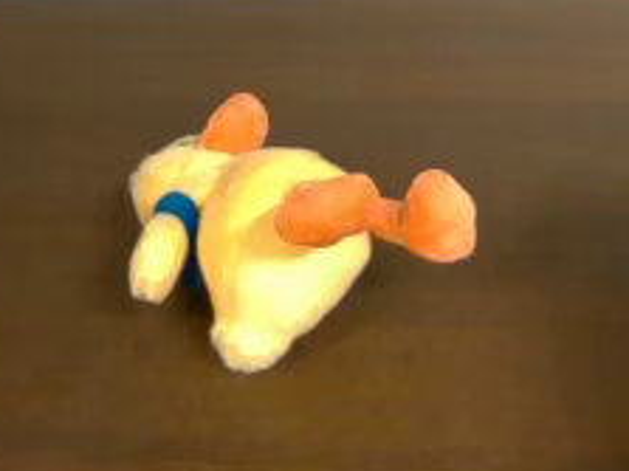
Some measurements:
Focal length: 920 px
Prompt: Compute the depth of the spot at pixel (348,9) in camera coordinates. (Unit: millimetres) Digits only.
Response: 583

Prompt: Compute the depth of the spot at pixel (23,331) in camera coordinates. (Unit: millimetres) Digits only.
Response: 366

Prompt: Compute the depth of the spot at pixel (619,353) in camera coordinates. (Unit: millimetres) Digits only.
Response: 333

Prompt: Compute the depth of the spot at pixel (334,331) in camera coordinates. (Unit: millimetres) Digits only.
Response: 353

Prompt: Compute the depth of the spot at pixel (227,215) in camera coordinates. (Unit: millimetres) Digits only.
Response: 328

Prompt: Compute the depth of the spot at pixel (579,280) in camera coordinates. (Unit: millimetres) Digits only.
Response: 366

